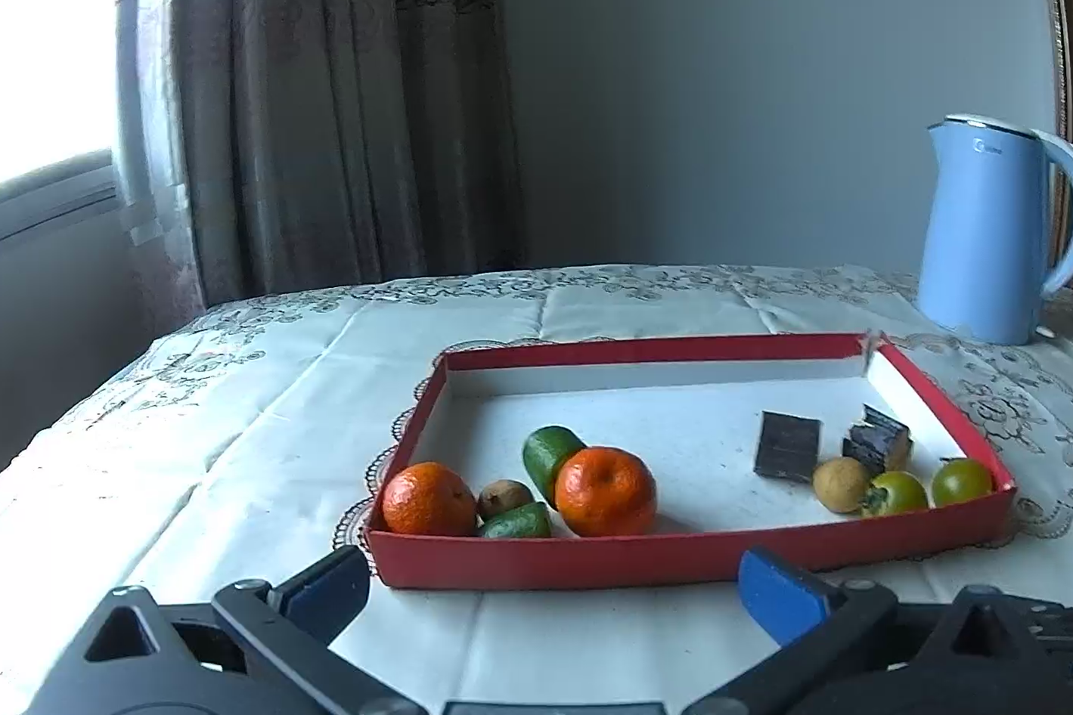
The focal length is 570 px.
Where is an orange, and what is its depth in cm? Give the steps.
Pixel: (602, 488)
Opposite edges: (554, 491), (655, 491)
Span in pixels = 655 - 554 = 101 px
True span ~ 4.4 cm
Depth = focal length * true span / span in pixels = 570 * 4.4 / 101 = 24.8 cm
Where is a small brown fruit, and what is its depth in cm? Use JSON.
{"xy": [841, 481], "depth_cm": 25.0}
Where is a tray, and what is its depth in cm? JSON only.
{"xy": [682, 403], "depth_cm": 36.1}
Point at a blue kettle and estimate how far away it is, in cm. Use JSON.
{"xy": [984, 280], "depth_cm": 43.6}
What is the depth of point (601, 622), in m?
0.218
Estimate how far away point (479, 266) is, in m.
1.324
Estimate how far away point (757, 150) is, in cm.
107.4
